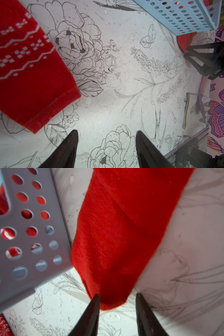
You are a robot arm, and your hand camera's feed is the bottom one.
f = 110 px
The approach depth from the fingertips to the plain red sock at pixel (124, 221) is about 1.8 cm.
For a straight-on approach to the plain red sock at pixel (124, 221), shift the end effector 0.5 cm right and 6.3 cm up.
